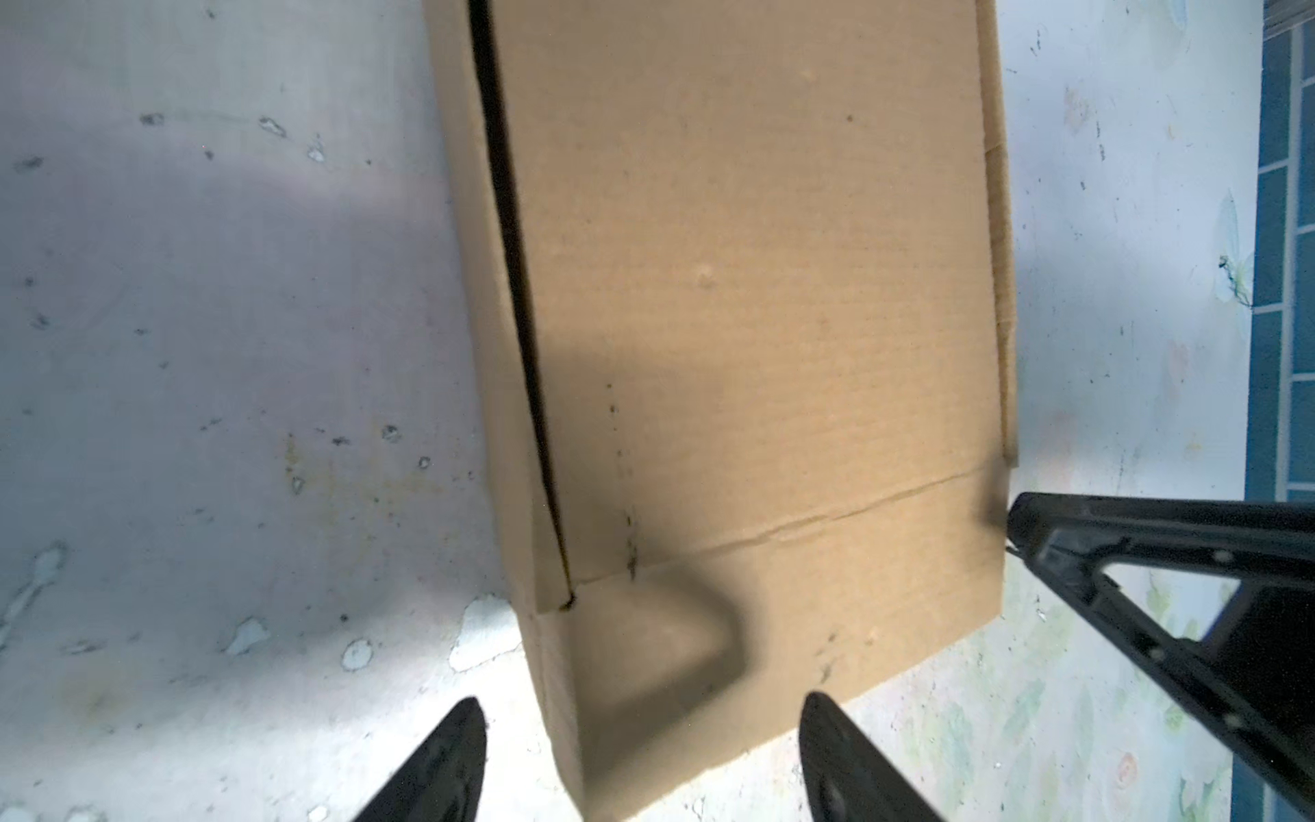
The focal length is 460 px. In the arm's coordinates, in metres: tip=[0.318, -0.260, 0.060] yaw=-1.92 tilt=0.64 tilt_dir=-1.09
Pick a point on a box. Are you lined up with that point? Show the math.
Box: pixel (733, 195)
Going straight down, the gripper lands at: (635, 717)
Error right in the picture ≈ 0.023 m
Error up in the picture ≈ 0.102 m
Picture right, in the arm's axes = (cos(yaw), sin(yaw)) = (cos(-1.92), sin(-1.92)) = (-0.342, -0.940)
Picture up, in the arm's axes = (-sin(yaw), cos(yaw)) = (0.940, -0.342)
Move = error right × picture right + error up × picture up = 0.023 × (-0.342, -0.940) + 0.102 × (0.940, -0.342) = (0.088, -0.057) m
Target = tip + move = (0.318, -0.260) + (0.088, -0.057) = (0.406, -0.317) m
Distance to move = √(0.088² + (-0.057)²) = 0.105 m
Lined up (within 0.02 m)? 0.105 ≥ 0.02, so no
